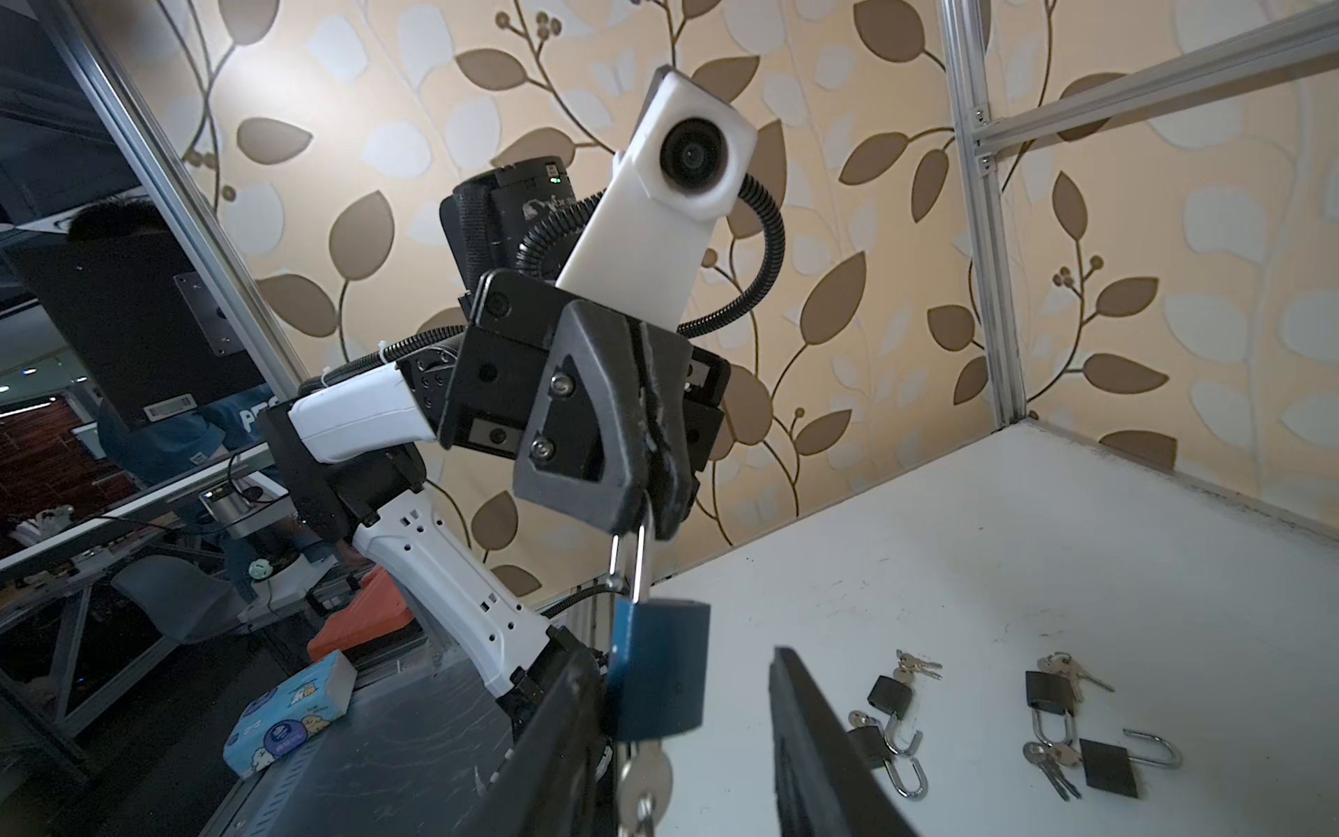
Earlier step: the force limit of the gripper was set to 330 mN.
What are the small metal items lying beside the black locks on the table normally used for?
Opening locks

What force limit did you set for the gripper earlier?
The gripper's force limit was set to 330 mN.

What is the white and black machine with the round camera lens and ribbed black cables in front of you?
Another robot arm

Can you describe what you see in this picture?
A robot arm's gripper holds the shackle of a blue padlock with a key in it, while black padlocks and keys lie on a white table beside a leaf-patterned wall.

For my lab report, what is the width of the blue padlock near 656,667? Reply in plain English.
0.021 m wide.

